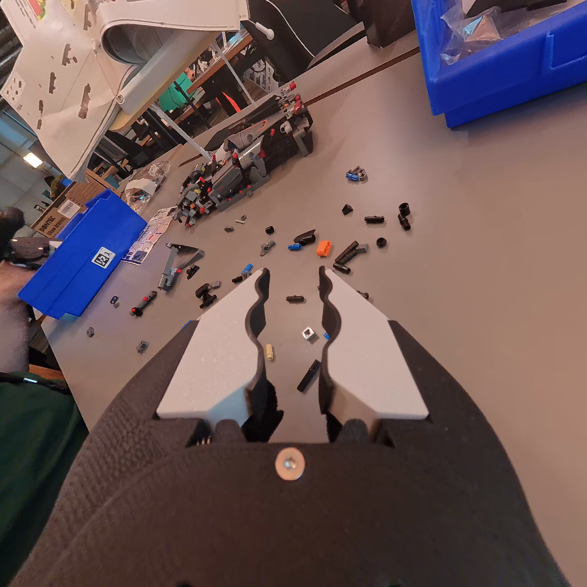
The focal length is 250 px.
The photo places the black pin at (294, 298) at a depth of 8 inches.
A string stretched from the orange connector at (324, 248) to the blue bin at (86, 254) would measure 22 inches.
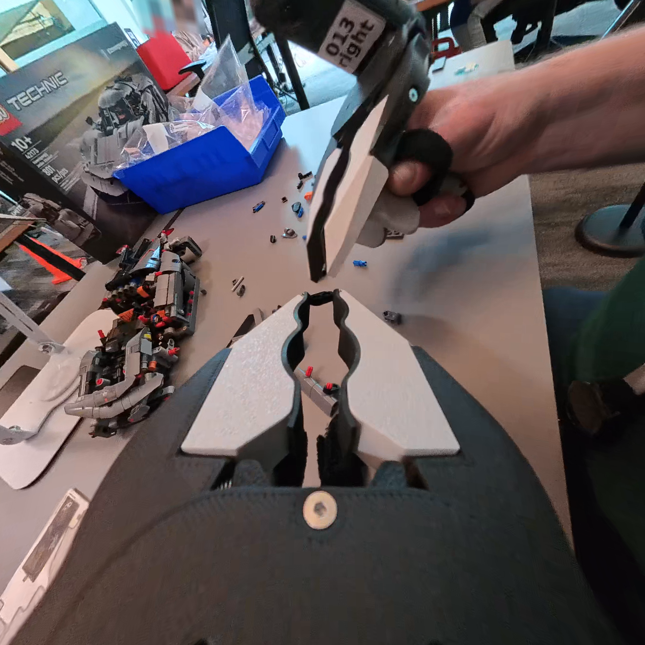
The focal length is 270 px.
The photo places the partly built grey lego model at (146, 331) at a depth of 11 inches.
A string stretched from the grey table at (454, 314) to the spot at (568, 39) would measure 99 inches.
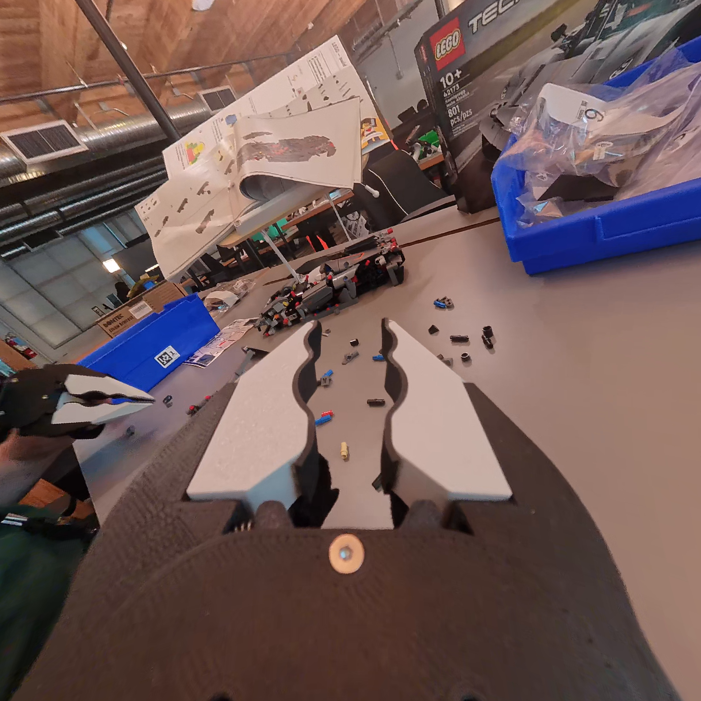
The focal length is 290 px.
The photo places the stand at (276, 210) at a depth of 21 inches.
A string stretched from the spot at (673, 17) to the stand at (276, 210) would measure 21 inches.
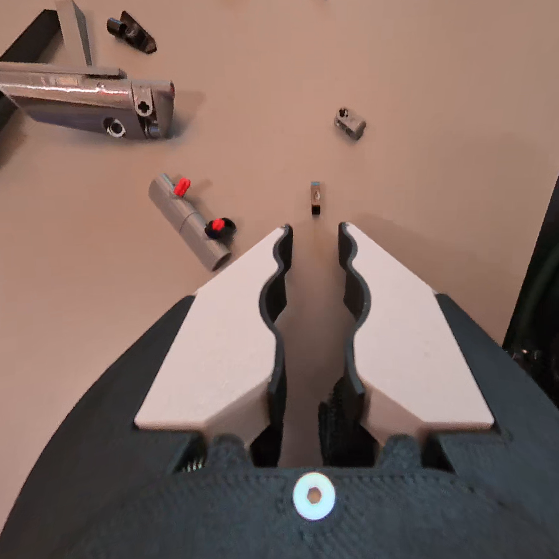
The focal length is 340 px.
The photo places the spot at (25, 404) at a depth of 7 inches.
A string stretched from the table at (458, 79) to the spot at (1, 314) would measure 10 inches.
